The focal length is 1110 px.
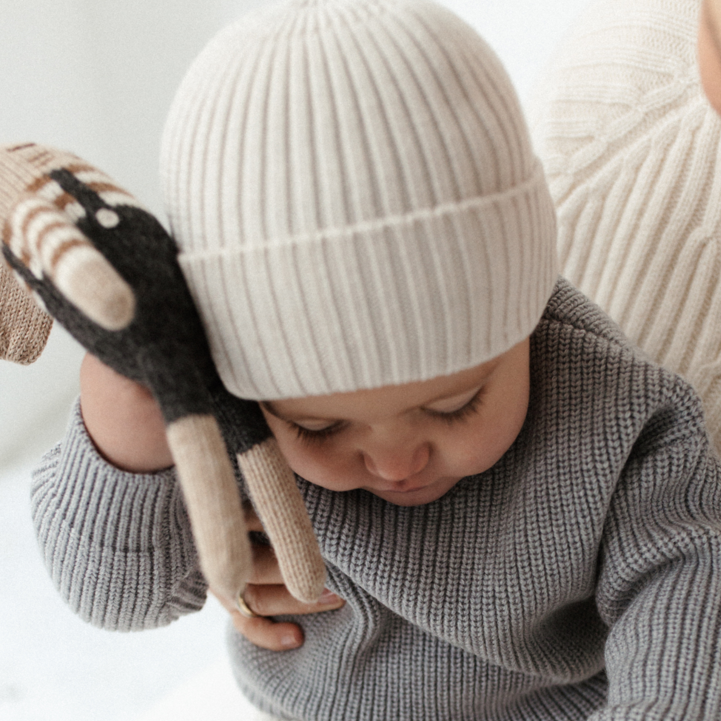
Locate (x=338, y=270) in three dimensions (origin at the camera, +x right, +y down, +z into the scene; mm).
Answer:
(-10, -42, 525)

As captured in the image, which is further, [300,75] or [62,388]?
[62,388]

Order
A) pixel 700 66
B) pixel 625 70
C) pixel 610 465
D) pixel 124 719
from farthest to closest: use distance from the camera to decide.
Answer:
pixel 124 719 > pixel 625 70 > pixel 610 465 > pixel 700 66

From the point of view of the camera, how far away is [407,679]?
0.78 m

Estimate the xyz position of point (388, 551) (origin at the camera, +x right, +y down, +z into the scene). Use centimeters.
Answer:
(2, 12, 71)

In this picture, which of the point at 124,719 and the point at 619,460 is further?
the point at 124,719

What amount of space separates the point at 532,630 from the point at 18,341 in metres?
0.38

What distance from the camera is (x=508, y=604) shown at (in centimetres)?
71

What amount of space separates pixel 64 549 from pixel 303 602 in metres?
0.16

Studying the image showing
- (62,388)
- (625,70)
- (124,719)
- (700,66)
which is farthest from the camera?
(62,388)

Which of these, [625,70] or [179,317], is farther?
[625,70]

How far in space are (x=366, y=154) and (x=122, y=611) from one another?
0.36 metres

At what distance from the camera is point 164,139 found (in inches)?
23.1

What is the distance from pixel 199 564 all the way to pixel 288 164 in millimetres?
304

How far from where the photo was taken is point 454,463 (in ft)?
2.07

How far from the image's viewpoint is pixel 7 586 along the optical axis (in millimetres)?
1359

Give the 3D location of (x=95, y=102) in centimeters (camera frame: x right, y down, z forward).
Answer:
(-35, -34, 152)

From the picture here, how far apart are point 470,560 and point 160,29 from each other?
37.7 inches

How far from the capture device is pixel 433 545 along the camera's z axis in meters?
0.72

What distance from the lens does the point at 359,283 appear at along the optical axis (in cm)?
53

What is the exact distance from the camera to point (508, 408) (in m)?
0.63

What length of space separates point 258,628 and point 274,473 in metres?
0.31

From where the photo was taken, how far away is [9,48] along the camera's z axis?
1.36m
